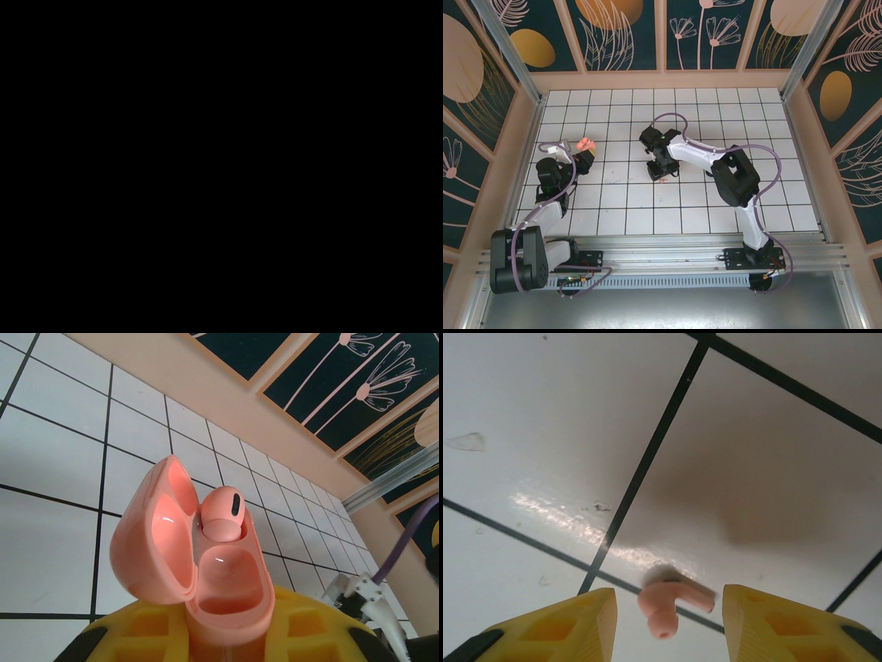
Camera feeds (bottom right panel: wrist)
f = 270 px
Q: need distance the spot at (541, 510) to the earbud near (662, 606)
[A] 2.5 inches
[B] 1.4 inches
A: A
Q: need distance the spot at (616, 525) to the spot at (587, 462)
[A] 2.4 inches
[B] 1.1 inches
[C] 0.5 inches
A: B
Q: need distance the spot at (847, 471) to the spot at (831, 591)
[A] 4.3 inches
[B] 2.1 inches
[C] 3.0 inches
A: B
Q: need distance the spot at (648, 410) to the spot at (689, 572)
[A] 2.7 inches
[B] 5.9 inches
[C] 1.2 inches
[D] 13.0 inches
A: A
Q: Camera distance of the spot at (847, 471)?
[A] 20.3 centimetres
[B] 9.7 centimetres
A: B
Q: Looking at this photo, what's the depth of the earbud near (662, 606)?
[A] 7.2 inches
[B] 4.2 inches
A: B
